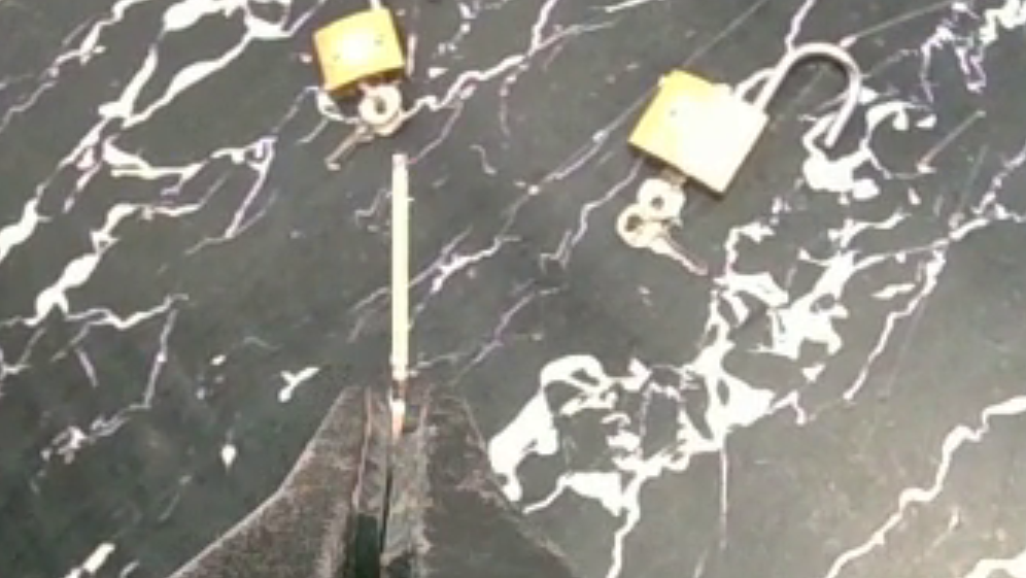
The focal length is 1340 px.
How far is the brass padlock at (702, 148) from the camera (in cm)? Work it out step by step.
Physical size ≈ 9.3 cm
Edge pixels: (618, 222), (824, 44)
Apparent size = √((824 - 618)² + (222 - 44)²) = 272 px
Distance from the camera = focal length × physical size / apparent size = 1340 × 9.3 / 272 = 45.8 cm
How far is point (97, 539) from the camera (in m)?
0.471
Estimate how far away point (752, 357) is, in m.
0.433
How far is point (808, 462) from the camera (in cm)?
41.9
